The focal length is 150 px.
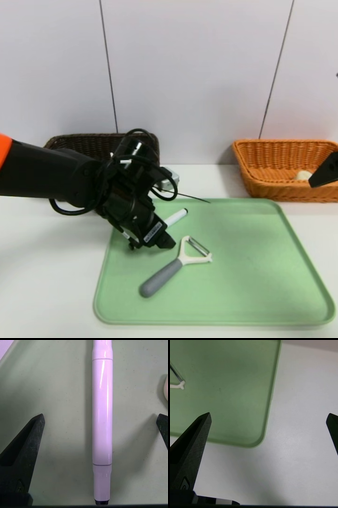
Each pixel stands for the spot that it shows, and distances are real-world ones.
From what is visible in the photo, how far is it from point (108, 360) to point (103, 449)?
0.07 m

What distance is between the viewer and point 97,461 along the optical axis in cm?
11.9

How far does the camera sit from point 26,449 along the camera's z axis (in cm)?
8.5

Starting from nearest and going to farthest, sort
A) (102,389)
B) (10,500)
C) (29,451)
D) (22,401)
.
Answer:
1. (10,500)
2. (29,451)
3. (102,389)
4. (22,401)

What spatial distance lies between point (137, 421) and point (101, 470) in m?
0.05

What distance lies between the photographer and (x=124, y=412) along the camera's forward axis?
12.7cm

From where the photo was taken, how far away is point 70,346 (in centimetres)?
12.4

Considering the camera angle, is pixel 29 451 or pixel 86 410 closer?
pixel 29 451

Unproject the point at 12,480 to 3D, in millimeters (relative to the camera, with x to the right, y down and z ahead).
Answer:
(-33, 26, 69)

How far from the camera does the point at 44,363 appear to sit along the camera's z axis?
0.13m

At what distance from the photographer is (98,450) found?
118 millimetres

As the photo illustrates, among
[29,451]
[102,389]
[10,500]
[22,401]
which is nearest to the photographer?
[10,500]

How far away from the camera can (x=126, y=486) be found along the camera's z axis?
135 mm

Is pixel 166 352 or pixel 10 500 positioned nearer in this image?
pixel 10 500

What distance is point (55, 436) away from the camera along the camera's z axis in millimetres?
134

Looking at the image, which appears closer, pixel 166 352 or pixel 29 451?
pixel 29 451

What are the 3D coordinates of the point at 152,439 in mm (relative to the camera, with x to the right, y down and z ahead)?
(59, 13, 128)

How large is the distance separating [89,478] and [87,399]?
0.07 m

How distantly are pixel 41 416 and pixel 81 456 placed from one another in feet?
0.16

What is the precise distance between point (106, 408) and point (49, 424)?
0.171 ft

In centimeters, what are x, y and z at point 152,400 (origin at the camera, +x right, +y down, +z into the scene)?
(5.8, -2.0, 12.4)

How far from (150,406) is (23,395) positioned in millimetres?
109

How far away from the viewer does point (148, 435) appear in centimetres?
12.8
